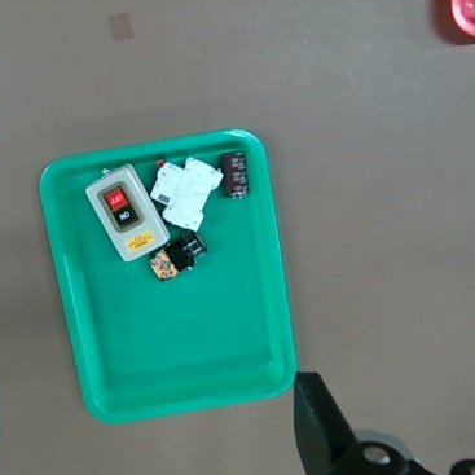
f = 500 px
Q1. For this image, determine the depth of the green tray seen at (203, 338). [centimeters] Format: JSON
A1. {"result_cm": 63}

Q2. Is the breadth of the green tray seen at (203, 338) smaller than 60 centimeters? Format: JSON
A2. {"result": true}

